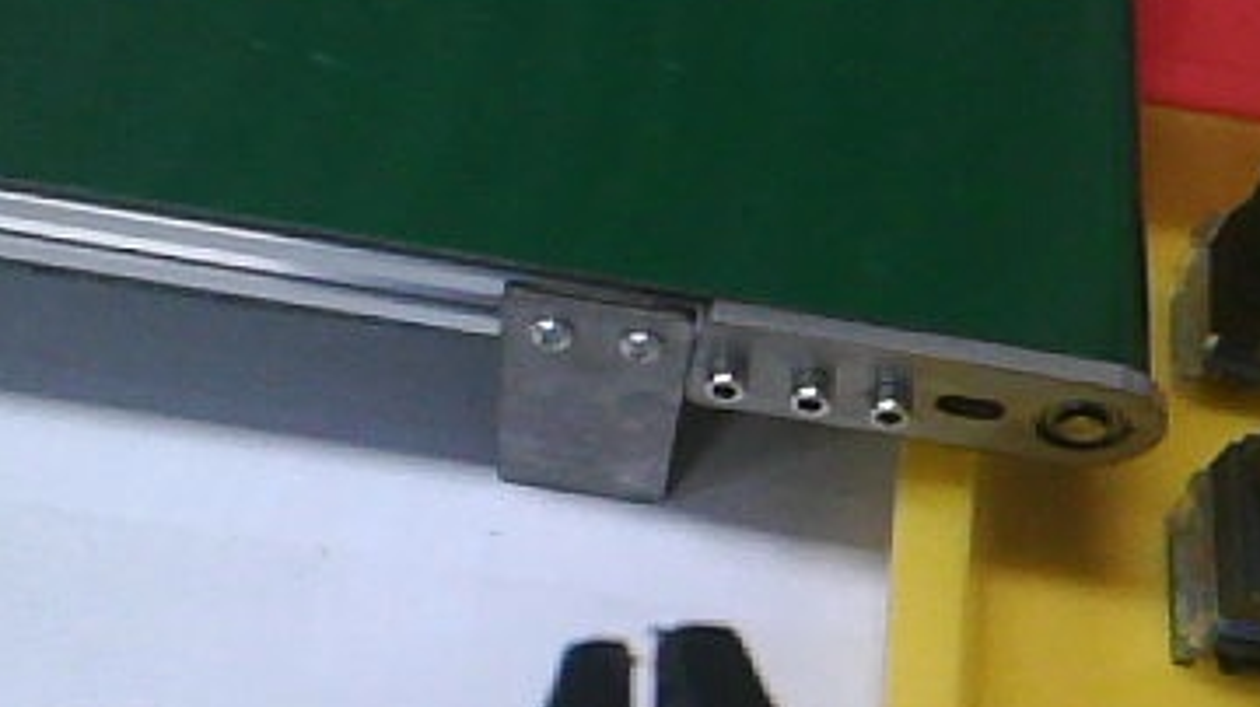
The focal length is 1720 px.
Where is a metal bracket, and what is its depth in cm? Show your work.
Location: (593, 365)
Edges: (501, 379), (681, 407)
Size in pixels = sqrt((681 - 501)^2 + (407 - 379)^2) = 182 px
Real size ≈ 3.3 cm
Distance = focal length * real size / size in pixels = 1720 * 3.3 / 182 = 31.2 cm
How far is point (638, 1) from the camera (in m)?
0.322
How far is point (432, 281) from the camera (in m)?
0.290
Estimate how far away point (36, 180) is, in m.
0.287
